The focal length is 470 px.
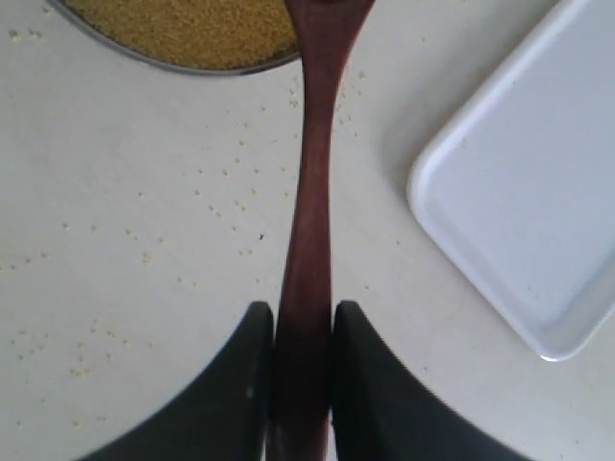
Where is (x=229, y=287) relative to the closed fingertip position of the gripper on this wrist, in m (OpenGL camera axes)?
(-0.041, -0.010, -0.136)

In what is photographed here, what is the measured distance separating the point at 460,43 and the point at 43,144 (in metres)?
0.225

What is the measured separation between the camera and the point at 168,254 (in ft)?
0.795

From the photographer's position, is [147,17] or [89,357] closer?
[147,17]

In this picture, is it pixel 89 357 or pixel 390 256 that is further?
pixel 390 256

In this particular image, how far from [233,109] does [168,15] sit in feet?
0.212

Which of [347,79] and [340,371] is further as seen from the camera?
[347,79]

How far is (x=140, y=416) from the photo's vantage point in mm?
254

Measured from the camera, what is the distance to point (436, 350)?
12.23 inches

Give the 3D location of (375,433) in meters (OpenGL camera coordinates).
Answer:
(0.010, -0.031, -0.066)

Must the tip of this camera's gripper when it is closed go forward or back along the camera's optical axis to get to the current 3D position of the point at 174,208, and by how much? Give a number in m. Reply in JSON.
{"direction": "forward", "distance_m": 0.119}

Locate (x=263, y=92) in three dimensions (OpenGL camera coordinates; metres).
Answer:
(-0.021, 0.060, -0.242)

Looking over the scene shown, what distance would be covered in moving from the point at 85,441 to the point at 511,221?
10.98 inches

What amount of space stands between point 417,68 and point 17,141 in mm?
205

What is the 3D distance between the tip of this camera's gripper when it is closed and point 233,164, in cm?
14.1

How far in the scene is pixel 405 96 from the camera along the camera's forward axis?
0.269 metres

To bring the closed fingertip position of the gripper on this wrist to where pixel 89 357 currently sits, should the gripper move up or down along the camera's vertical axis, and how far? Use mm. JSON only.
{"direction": "down", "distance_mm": 42}

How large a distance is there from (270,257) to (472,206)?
13.2 cm

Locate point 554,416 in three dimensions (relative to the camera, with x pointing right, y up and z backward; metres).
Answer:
(0.187, -0.154, -0.358)

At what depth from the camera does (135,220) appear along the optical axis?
0.767ft

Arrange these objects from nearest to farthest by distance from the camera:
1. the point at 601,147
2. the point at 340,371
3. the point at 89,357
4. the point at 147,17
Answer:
1. the point at 340,371
2. the point at 147,17
3. the point at 89,357
4. the point at 601,147

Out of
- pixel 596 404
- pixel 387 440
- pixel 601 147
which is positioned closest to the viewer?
pixel 387 440

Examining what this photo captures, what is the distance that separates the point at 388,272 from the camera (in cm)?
28.8

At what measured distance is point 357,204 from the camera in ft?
0.893

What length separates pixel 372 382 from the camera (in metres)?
0.080

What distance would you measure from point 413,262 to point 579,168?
13.4cm

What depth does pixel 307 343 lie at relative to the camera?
4.01 inches
